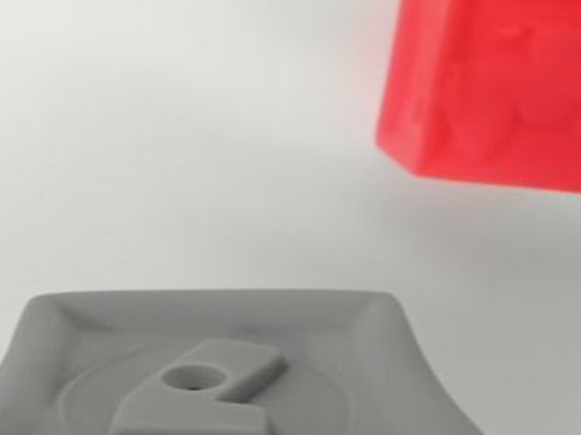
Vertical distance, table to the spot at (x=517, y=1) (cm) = 4.9
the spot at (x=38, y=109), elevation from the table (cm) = 0.0
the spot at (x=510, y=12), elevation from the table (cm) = 4.9
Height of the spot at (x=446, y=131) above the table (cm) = 4.9
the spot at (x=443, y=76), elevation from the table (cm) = 4.9
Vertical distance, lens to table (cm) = 24.3
